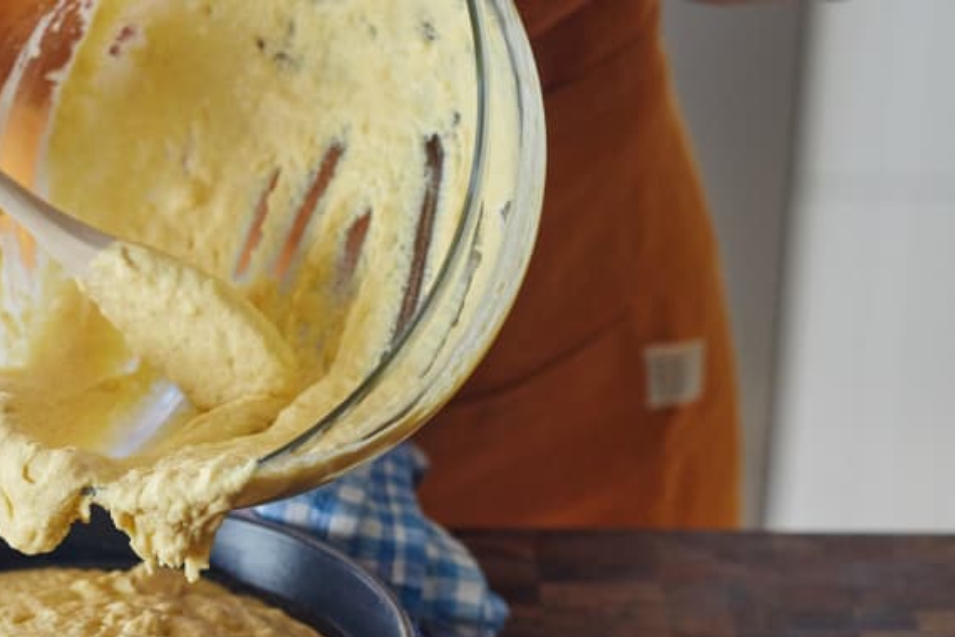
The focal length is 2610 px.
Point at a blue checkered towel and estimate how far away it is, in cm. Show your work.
Location: (401, 547)
Edge pixels: (330, 483), (495, 634)
Span in the image = √((495 - 330)² + (634 - 483)²) = 224 px
Real span ≈ 11.0 cm
Distance = focal length × real span / span in the image = 2610 × 11.0 / 224 = 128.2 cm
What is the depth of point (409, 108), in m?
1.148
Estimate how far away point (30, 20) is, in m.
1.184
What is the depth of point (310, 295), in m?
1.200
